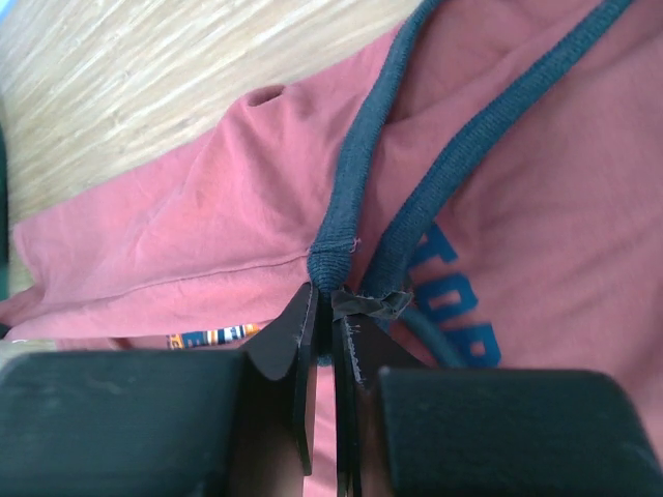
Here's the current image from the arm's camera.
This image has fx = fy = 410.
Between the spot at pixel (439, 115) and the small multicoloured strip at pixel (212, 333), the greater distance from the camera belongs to the small multicoloured strip at pixel (212, 333).
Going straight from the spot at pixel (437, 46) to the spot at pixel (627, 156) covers 0.082 m.
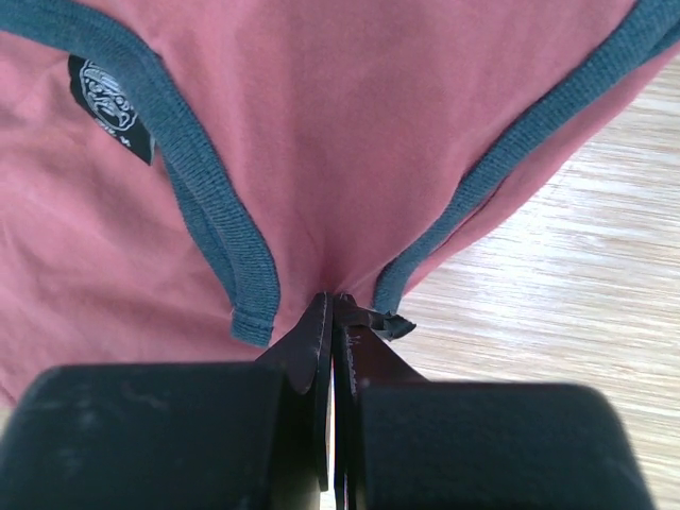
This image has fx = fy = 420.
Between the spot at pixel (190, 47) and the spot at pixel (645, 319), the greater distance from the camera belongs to the spot at pixel (645, 319).
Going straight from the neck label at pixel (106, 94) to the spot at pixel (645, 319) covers 0.220 m.
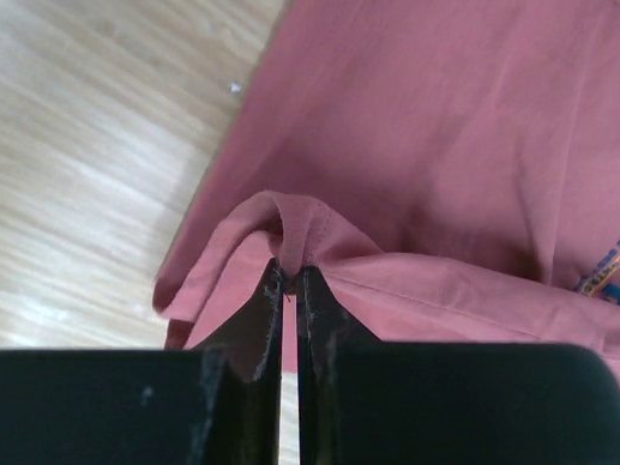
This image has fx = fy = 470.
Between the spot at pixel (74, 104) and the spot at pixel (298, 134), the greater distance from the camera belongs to the spot at pixel (298, 134).
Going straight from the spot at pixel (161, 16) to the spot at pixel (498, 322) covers 0.203 m.
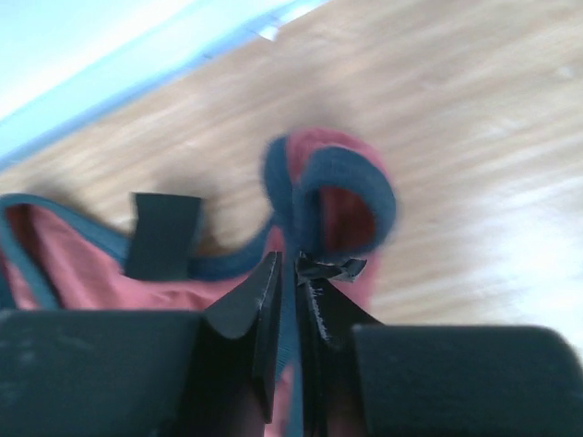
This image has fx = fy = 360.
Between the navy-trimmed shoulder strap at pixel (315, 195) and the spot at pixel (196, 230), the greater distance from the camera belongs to the spot at pixel (196, 230).
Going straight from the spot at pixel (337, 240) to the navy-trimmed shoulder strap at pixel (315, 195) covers 0.021 m.
